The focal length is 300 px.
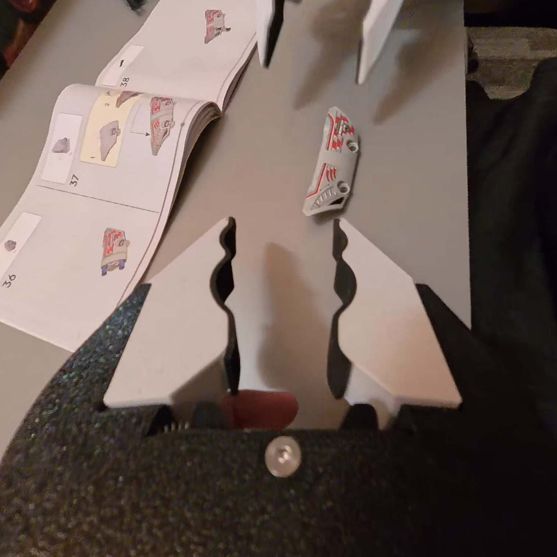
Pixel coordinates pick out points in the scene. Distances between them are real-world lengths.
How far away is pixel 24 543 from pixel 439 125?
248mm

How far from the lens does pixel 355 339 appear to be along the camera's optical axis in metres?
0.077

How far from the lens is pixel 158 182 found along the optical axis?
0.201m

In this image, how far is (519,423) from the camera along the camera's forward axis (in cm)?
6.0

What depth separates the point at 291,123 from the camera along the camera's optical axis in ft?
0.689

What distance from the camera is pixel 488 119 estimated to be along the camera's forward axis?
20.6cm

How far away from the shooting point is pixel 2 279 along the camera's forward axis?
0.686 feet

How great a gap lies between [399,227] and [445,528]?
15.3cm

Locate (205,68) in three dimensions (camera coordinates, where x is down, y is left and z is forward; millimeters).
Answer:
(-180, 62, 238)

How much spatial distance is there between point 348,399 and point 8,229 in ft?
0.888

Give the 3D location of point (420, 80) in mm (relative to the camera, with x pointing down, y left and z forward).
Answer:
(-147, -104, 202)

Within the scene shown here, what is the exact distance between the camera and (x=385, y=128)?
19.5cm

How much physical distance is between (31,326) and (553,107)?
376 millimetres

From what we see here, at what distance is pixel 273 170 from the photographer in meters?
0.200

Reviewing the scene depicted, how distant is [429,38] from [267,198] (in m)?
0.185

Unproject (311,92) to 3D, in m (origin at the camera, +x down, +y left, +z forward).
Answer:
(-0.145, -0.026, 0.215)

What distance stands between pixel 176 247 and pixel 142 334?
12.6 cm

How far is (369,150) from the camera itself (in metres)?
0.192
